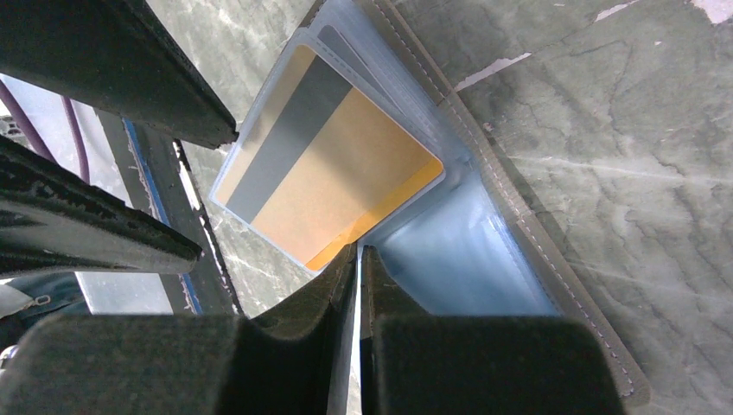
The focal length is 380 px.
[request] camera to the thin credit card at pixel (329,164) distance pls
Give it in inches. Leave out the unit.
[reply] 5
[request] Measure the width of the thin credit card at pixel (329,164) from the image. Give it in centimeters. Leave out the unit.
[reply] 5
